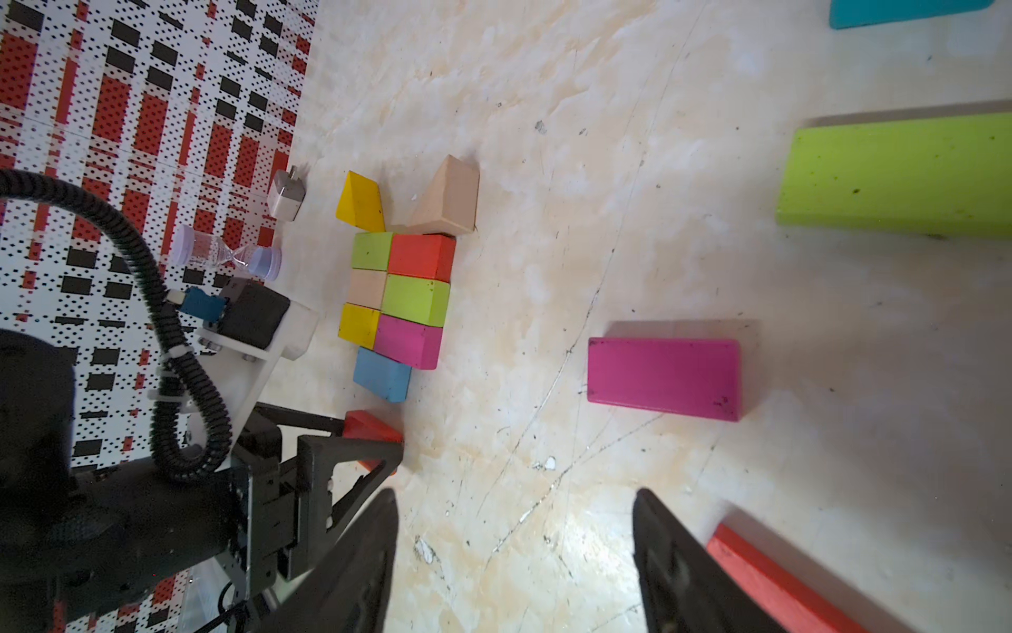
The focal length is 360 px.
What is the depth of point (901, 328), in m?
0.116
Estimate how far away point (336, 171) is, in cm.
39.7
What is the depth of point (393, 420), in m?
0.280
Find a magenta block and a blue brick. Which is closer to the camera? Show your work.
Magenta block: at (655, 374), depth ≈ 14.7 cm
Blue brick: at (381, 374), depth ≈ 27.4 cm
Compare the depths: 14.7 < 27.4
Closer: magenta block
